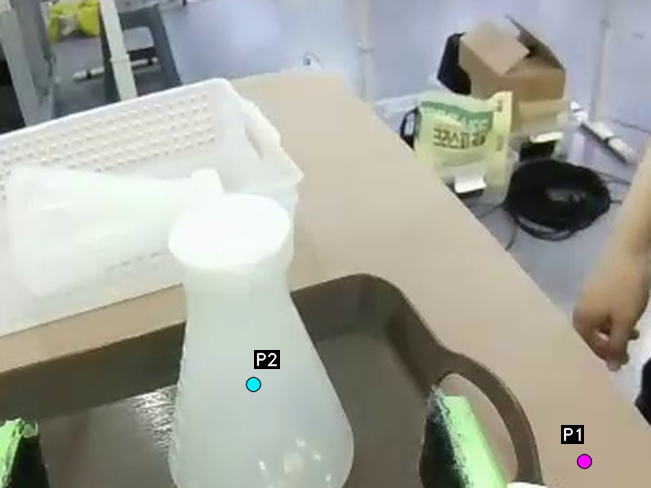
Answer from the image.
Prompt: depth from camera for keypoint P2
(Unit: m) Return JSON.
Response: {"answer_m": 0.288}

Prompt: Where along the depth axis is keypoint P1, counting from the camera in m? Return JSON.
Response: {"answer_m": 0.378}

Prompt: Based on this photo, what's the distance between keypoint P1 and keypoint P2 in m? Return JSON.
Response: {"answer_m": 0.221}

